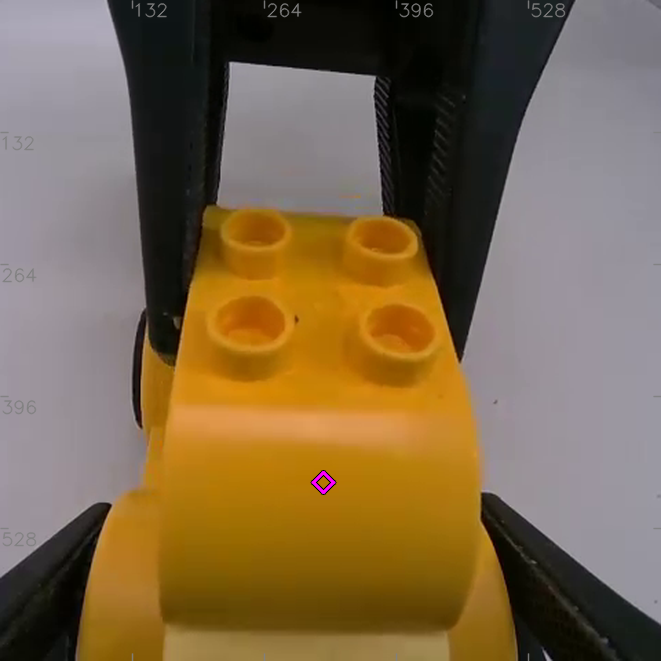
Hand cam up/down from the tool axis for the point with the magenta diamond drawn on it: Up.
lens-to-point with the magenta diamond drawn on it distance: 6 cm.
